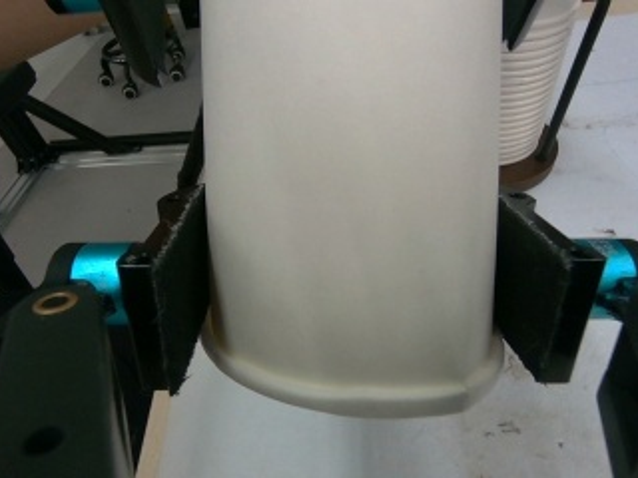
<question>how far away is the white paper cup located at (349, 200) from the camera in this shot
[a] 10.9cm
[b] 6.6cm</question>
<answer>[b]</answer>
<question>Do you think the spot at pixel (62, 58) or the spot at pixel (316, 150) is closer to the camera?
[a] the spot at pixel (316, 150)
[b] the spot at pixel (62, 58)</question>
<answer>[a]</answer>
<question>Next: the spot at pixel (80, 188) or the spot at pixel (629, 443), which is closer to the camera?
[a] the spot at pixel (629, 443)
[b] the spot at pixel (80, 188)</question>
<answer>[a]</answer>
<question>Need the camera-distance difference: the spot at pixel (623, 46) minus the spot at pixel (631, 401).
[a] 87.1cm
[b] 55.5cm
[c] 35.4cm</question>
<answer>[c]</answer>
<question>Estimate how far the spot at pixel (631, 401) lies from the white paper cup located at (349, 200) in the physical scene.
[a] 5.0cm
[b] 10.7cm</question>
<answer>[a]</answer>
